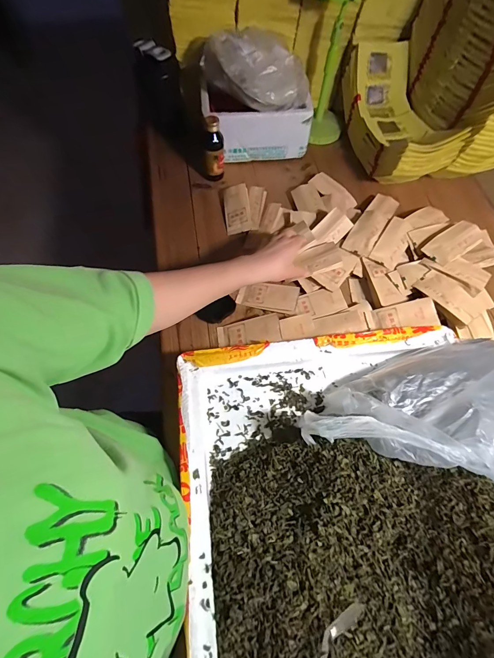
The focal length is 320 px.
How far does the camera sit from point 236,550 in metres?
0.399

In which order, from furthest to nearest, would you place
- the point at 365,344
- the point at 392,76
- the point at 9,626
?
the point at 392,76 → the point at 365,344 → the point at 9,626

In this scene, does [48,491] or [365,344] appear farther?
[365,344]

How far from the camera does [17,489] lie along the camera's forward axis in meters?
0.188

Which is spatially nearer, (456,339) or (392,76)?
(456,339)

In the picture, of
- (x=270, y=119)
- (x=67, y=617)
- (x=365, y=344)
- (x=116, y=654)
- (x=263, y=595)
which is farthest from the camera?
(x=270, y=119)

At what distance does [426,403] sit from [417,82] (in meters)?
0.718

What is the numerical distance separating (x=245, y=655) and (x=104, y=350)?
15.07 inches

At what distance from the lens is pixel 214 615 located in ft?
1.218

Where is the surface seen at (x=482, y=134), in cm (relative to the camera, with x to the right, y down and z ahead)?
(43.5, -35.9, 58.9)

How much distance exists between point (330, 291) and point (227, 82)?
466mm

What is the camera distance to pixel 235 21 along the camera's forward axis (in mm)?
671

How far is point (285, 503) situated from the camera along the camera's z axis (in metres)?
0.425

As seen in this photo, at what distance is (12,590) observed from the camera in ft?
0.562

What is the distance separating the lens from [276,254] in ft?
1.658

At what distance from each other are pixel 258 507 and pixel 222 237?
49.1cm

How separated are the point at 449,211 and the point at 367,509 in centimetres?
67.9

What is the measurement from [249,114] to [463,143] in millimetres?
420

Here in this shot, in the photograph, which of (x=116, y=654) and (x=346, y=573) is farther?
(x=346, y=573)

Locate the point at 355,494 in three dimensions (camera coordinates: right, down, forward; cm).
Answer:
(13.6, 20.6, 39.7)

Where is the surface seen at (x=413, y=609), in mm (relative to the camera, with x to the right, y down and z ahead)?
(198, 333, 377)

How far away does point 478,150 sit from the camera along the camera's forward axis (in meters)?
0.620

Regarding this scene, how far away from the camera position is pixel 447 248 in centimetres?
57.9
